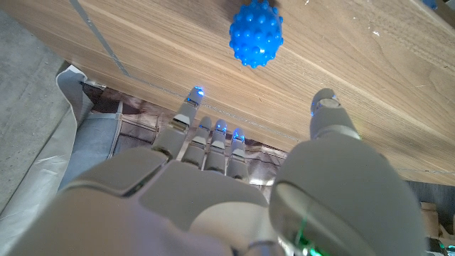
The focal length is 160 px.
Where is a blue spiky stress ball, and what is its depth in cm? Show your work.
Pixel: (257, 38)
Edge pixels: (229, 34), (281, 34)
Apparent span = 281 - 229 = 52 px
Real span ≈ 5.4 cm
Depth = focal length * real span / apparent span = 160 * 5.4 / 52 = 16.6 cm
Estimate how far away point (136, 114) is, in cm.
73.2
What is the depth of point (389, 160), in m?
0.548
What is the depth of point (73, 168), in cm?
59.3
